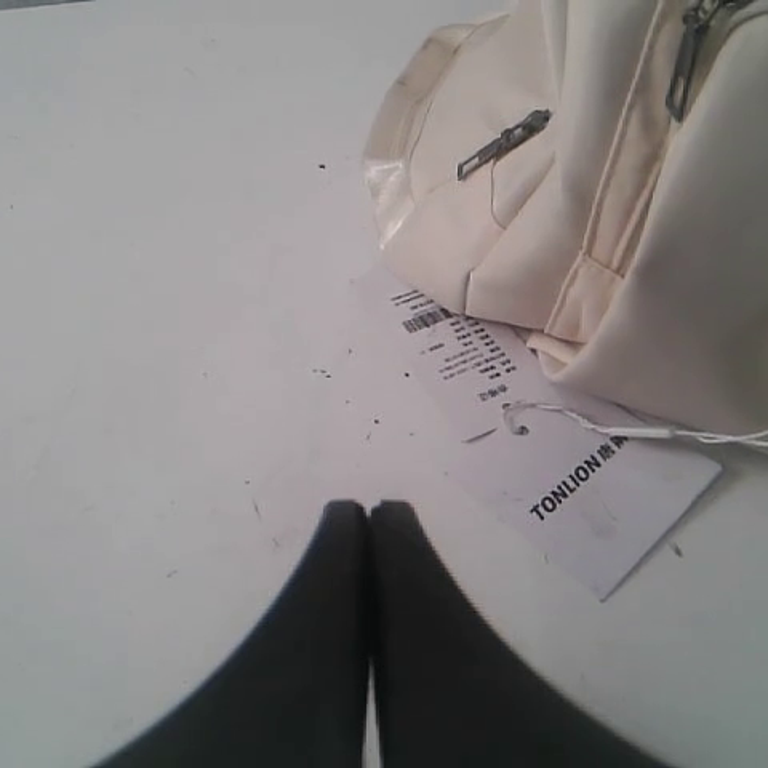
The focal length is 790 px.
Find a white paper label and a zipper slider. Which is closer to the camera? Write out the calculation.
White paper label: pixel (591, 496), depth: about 25.2 cm
Zipper slider: pixel (512, 136), depth: about 27.8 cm
Comparison: 25.2 < 27.8
Closer to the camera: white paper label
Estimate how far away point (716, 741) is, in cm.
19.6
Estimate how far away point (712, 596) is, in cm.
22.5
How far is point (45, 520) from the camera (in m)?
0.26
